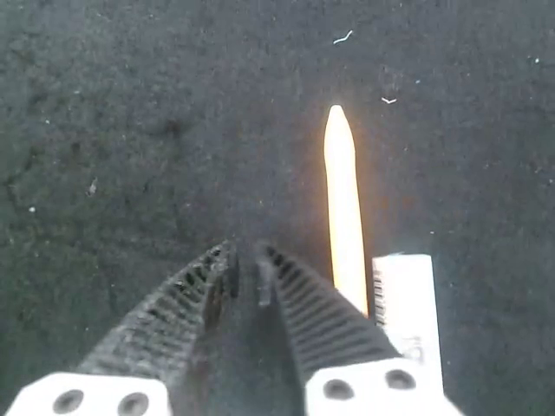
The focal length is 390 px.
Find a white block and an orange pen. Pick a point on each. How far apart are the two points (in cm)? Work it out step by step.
White block: pixel (406, 302), depth ≈ 13.1 cm
Orange pen: pixel (342, 199), depth ≈ 13.8 cm
Offset across the image ≈ 3.9 cm
Depth offset = 13.8 − 13.1 = 0.7 cm
Distance = √(offset across the image² + depth offset²) = √(3.9² + 0.7²) = 4.0 cm
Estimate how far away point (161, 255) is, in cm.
14.6
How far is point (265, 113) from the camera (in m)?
0.154
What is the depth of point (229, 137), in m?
0.153
